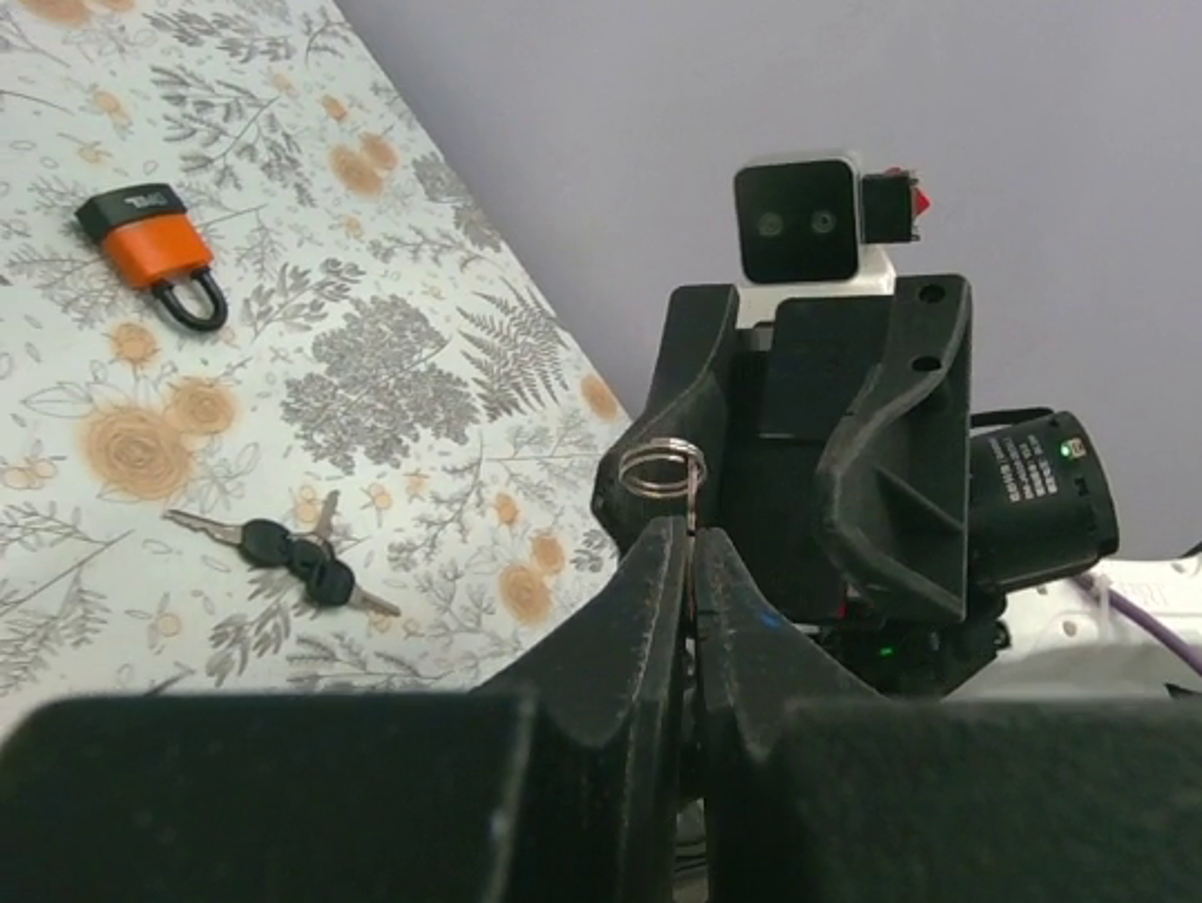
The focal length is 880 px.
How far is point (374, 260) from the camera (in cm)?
55.4
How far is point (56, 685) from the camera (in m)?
0.304
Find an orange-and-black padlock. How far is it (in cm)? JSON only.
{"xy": [141, 226], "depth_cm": 39.8}
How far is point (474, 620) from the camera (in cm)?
47.7
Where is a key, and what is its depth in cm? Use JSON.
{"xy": [264, 542], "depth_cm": 39.1}
